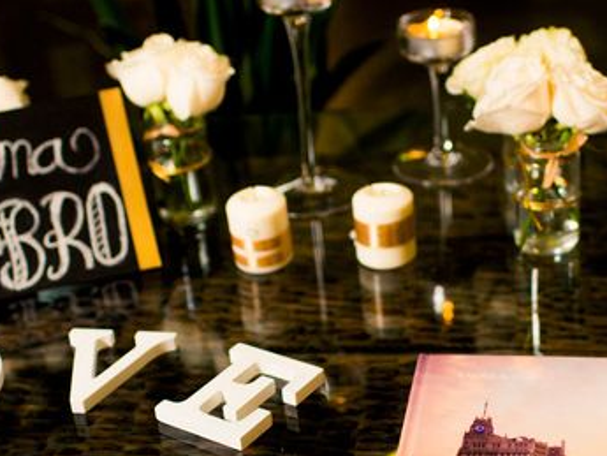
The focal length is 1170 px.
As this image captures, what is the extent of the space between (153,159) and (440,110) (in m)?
0.33

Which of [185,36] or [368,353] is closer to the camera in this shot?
[368,353]

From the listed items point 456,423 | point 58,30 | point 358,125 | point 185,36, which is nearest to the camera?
point 456,423

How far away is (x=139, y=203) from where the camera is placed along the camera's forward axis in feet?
4.03

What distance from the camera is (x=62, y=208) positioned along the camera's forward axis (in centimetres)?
122

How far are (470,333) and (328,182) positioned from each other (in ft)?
1.16

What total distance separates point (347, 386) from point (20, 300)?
1.28ft

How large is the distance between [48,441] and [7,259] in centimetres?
26

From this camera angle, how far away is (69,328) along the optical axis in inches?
46.2

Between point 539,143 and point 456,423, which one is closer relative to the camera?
point 456,423

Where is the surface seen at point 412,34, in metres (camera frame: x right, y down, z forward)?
(0.12, -0.21, 1.27)

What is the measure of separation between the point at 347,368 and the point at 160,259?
11.4 inches

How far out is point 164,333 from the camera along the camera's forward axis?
3.64ft

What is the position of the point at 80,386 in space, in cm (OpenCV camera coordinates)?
(-20, 14, 105)

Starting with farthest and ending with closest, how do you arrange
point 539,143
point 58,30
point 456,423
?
point 58,30 → point 539,143 → point 456,423

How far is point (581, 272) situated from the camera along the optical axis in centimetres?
117

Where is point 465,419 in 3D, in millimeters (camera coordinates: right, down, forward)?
(132, 156, 949)

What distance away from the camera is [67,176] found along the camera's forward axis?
4.01 feet

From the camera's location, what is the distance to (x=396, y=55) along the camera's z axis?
3.27 metres

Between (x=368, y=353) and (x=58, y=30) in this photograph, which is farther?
(x=58, y=30)

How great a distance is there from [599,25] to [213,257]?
2.28 meters

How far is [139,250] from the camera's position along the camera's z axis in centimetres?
122

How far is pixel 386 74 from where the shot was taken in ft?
10.2
